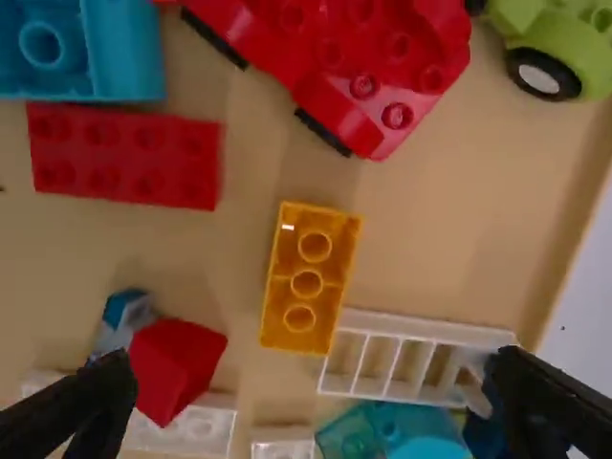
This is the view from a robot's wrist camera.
**How much distance separates the camera from the surface at (534,99)? (Unit: mm)**
155 millimetres.

**Would you say the surface at (356,21) or the surface at (393,324) is farther from the camera?**
The surface at (393,324).

**How far into the scene is the surface at (424,212), counting from the camera? (Unit: mm)**
169 millimetres.

**What's the straight distance from the surface at (534,99) over to the surface at (273,217)? (Unit: mm)**
121 millimetres.

**Report the depth value at the surface at (267,354). (Unit: mm)**
189 millimetres.

**Give me the range from the camera to the surface at (244,410). (Unit: mm)**
200 millimetres.

**What's the z-distance of the surface at (273,217) from the camera? (Unit: mm)**
166 millimetres.

